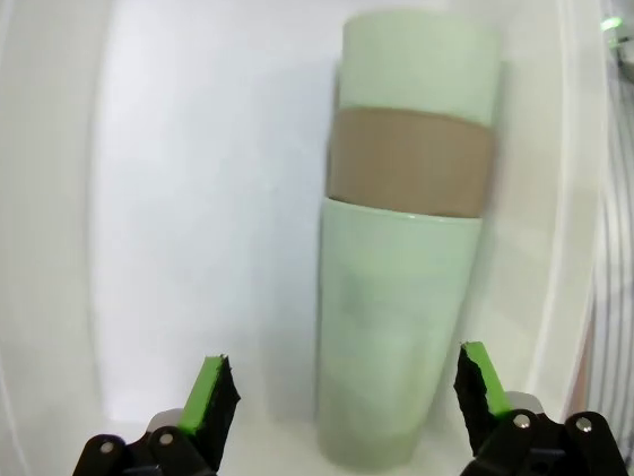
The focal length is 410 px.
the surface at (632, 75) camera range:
50.9 cm
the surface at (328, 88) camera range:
21.3 cm
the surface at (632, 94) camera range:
52.1 cm
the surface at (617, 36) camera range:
45.6 cm
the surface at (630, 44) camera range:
47.6 cm
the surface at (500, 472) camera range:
7.5 cm
